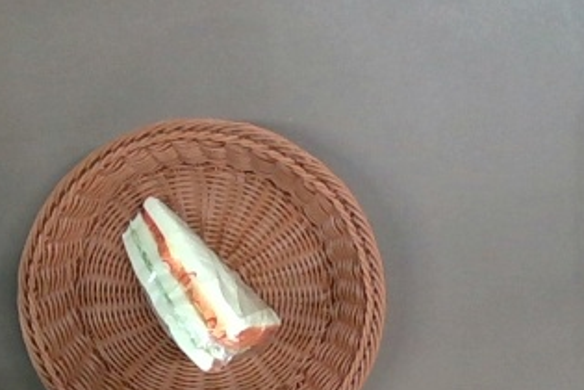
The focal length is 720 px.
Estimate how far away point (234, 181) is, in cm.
59.5
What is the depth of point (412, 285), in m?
0.62
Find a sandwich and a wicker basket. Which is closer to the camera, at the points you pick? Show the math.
Sandwich: pixel (197, 285), depth ≈ 52.7 cm
Wicker basket: pixel (71, 355), depth ≈ 59.9 cm
Comparison: 52.7 < 59.9
Closer: sandwich
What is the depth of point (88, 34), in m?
0.57
